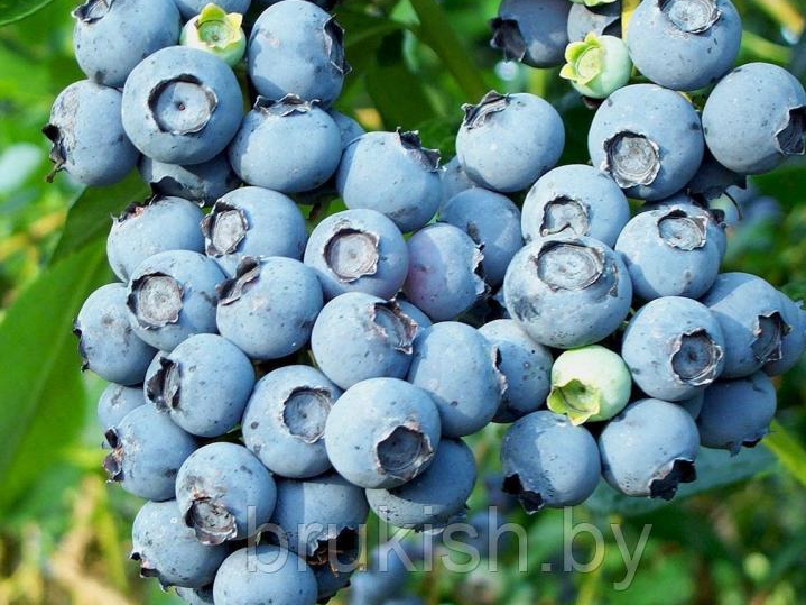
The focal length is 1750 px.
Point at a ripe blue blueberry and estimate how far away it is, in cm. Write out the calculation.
Position in the image: (567, 291)
Opposite edges: (505, 285), (631, 295)
Size in the image = √((631 − 505)² + (295 − 285)²) = 126 px
Real size ≈ 1.6 cm
Depth = focal length × real size ÷ size in the image = 1750 × 1.6 ÷ 126 = 22.2 cm
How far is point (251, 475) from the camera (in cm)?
21.9
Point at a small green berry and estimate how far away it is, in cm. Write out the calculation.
Position in the image: (590, 384)
Opposite edges: (548, 395), (630, 375)
Size in the image = √((630 − 548)² + (395 − 375)²) = 84 px
Real size ≈ 1.1 cm
Depth = focal length × real size ÷ size in the image = 1750 × 1.1 ÷ 84 = 22.9 cm
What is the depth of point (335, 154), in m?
0.236
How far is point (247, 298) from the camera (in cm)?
22.0
